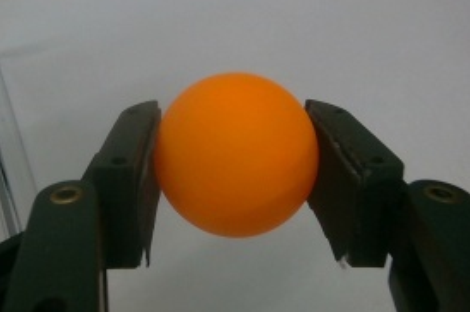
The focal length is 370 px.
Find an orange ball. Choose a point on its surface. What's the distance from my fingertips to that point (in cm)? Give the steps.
Where the fingertips would meet: pixel (227, 132), depth ≈ 11.4 cm
Orange ball: pixel (237, 150), depth ≈ 7.1 cm
Forward = object depth − fingertip depth = 7.1 − 11.4 = -4.3 cm
Right of the fingertips ≈ -0.2 cm
Down from the fingertips ≈ 0.1 cm
Total distance = √(forward² + right² + down²) = √((-4.3)² + (-0.2)² + 0.1²) = 4.3 cm
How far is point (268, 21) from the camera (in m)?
0.273
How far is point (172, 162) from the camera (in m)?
0.077
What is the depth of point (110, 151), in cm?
7.1
